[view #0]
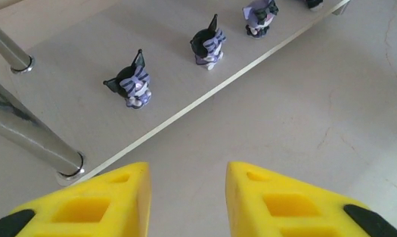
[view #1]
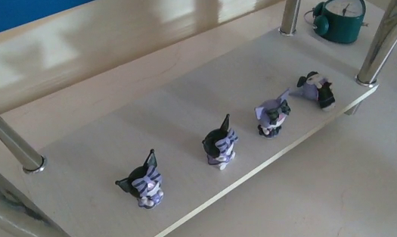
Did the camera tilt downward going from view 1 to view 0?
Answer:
yes
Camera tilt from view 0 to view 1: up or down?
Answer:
up
